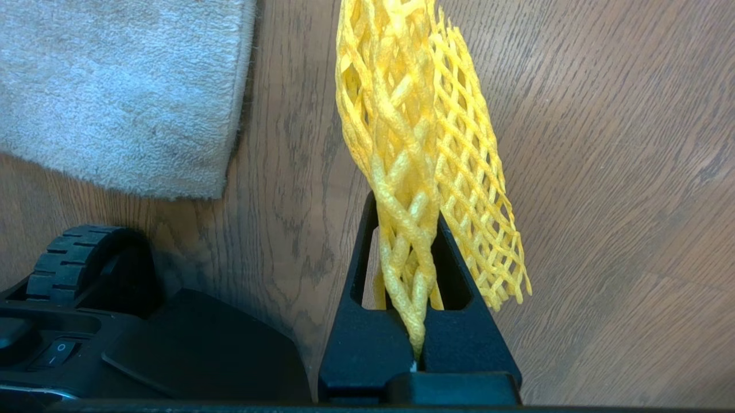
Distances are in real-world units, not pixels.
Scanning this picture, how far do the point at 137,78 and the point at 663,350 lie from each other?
30.36 inches

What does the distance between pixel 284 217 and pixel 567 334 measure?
435 mm

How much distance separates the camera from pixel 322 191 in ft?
1.457

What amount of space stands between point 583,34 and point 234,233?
451mm

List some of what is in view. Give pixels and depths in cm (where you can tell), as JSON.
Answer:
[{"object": "yellow mesh cloth", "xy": [414, 132]}, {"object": "floor", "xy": [620, 172], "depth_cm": 41.2}]

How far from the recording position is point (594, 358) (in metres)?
0.547

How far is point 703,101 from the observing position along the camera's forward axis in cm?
37.2

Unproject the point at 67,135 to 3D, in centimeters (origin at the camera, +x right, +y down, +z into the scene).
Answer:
(-33.2, -8.0, 40.2)

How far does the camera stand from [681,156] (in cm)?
39.9

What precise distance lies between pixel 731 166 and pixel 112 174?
688 millimetres

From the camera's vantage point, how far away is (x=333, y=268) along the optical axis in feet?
1.636

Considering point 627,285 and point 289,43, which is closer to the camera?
point 289,43

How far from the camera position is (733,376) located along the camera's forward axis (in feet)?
1.799

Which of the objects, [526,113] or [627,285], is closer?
[526,113]

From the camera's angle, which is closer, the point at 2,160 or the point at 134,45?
the point at 134,45

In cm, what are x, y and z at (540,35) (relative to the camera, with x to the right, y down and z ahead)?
(16.7, -16.7, 35.1)

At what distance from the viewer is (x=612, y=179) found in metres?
0.416

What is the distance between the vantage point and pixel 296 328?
0.554 meters
